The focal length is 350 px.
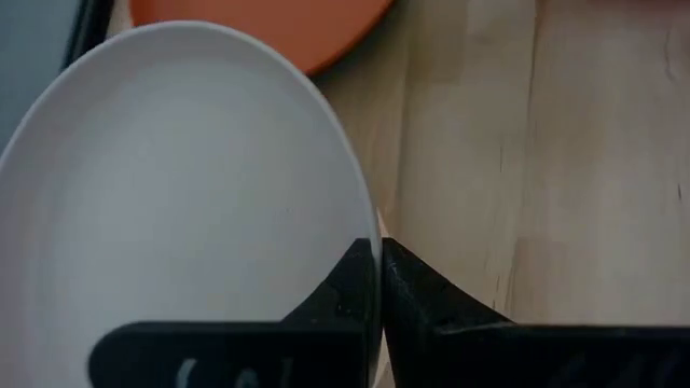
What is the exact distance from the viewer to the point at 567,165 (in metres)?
0.223

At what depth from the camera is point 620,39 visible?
0.228 m

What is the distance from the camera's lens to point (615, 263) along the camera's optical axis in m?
0.208

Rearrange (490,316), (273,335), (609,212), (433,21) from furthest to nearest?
(433,21)
(609,212)
(490,316)
(273,335)

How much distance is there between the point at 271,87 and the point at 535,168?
0.184 m

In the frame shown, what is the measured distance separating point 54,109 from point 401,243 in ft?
0.637

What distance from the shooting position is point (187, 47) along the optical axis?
0.124 meters

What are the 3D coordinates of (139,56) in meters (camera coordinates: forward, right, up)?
(0.128, -0.077, 0.052)

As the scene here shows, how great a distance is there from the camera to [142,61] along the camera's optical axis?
0.425ft

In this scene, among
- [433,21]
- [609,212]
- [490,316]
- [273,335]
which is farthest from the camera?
[433,21]

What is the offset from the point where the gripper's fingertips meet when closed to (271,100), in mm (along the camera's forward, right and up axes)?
(13, -37, 53)

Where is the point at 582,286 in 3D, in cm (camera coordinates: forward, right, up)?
(21.0, 14.3, -5.4)

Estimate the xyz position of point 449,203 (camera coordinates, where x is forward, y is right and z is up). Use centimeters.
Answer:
(23.5, 6.8, -0.4)

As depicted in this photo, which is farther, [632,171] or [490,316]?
[632,171]

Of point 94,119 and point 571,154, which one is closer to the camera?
point 94,119

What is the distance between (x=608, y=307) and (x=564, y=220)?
5.6 cm

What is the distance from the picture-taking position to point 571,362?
0.116 feet

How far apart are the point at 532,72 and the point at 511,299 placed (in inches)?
6.00

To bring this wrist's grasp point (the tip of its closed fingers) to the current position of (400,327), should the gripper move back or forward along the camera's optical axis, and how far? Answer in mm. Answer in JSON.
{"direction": "back", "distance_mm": 33}

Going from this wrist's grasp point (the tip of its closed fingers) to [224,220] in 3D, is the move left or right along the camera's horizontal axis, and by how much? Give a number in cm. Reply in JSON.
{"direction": "left", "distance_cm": 5.7}

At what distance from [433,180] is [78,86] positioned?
0.197 meters

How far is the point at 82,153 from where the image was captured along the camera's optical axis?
14.2 cm

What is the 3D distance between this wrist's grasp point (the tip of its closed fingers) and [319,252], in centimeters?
2.2

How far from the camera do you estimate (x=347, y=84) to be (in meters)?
0.265

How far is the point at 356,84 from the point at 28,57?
341 mm

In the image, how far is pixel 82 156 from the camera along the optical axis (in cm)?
14.3

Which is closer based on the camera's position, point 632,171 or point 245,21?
point 632,171
